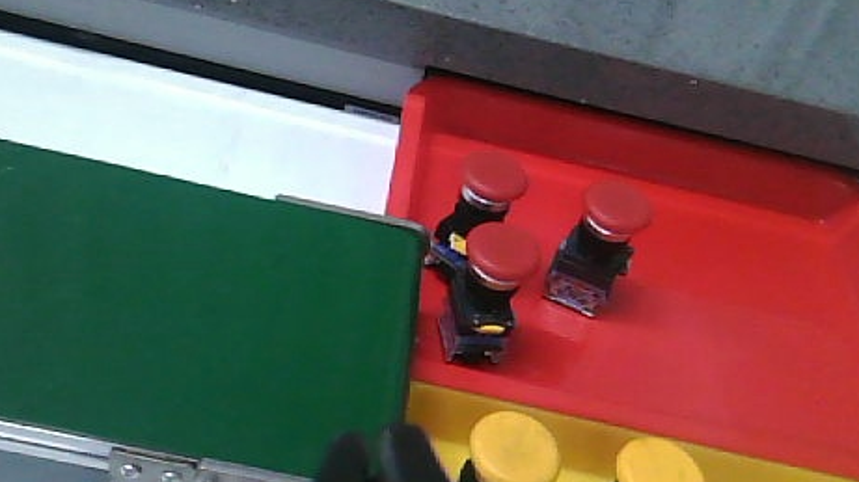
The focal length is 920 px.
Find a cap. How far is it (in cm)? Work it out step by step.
Pixel: (515, 449)
Edges: (472, 455), (559, 455)
Size in pixels = 559 - 472 = 87 px
True size: about 3.6 cm
Depth = focal length * true size / size in pixels = 920 * 3.6 / 87 = 38.1 cm
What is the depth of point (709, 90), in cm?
57.2
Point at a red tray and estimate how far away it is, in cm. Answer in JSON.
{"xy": [766, 334], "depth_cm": 55.2}
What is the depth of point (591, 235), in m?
0.498
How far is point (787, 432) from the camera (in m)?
0.501
